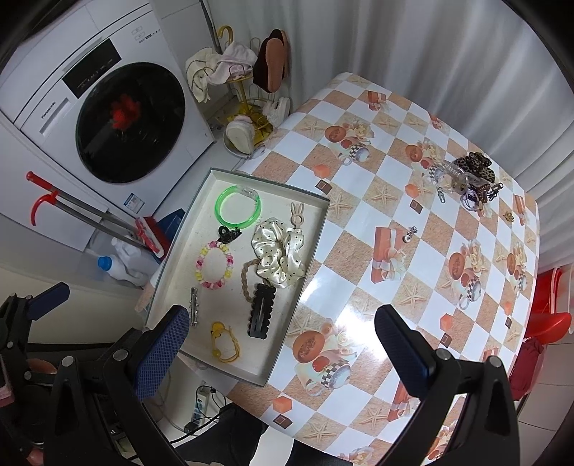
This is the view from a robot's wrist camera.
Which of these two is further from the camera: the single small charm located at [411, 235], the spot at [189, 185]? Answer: The spot at [189, 185]
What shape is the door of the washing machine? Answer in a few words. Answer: Round, like a circle
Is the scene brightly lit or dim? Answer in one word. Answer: Bright
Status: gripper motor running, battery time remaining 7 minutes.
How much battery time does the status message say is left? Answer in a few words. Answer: 7 minutes
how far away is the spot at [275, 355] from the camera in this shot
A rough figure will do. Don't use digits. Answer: Two hundred ninety-one millimetres
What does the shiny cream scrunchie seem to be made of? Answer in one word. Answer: Satin
